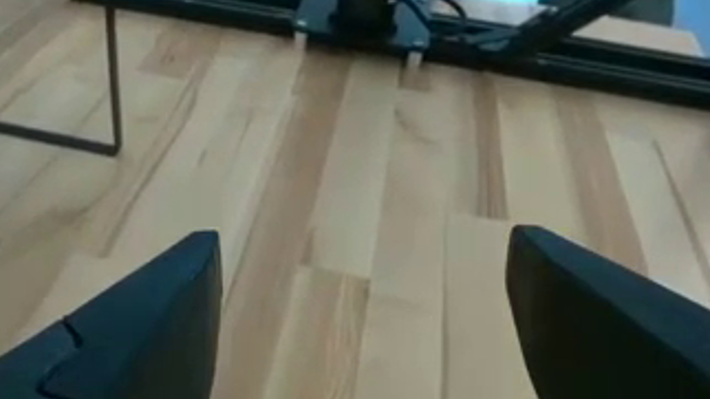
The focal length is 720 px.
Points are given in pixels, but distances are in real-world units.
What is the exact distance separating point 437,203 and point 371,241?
0.066 meters

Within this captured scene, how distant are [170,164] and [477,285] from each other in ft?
0.730

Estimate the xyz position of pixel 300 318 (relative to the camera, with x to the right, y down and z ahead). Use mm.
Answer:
(-31, 66, 407)

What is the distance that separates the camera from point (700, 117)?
66.4 cm

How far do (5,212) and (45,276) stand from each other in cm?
6.5

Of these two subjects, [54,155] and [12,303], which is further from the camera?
[54,155]

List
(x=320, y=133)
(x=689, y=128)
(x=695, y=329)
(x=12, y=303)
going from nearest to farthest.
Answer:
(x=695, y=329)
(x=12, y=303)
(x=320, y=133)
(x=689, y=128)

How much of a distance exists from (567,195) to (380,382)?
234 mm

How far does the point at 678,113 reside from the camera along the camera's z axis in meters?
0.666

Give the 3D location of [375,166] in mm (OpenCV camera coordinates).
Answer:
(14, -25, 531)

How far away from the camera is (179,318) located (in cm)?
8.1

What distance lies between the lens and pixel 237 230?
0.453m

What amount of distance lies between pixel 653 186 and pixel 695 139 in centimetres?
9.9

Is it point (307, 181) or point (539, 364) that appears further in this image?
point (307, 181)

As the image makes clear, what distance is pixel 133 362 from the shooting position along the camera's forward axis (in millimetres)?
68

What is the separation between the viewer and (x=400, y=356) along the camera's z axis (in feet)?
1.306

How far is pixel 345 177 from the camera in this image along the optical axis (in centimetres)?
51.5

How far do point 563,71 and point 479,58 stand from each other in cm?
7.7

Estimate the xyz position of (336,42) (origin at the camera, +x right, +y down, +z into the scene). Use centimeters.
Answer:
(-1.9, -14.6, 65.6)

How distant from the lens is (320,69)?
2.077 feet

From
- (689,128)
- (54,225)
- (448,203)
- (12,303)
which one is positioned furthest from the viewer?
(689,128)

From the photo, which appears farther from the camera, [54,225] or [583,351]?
[54,225]

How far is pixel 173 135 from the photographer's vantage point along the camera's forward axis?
1.712ft
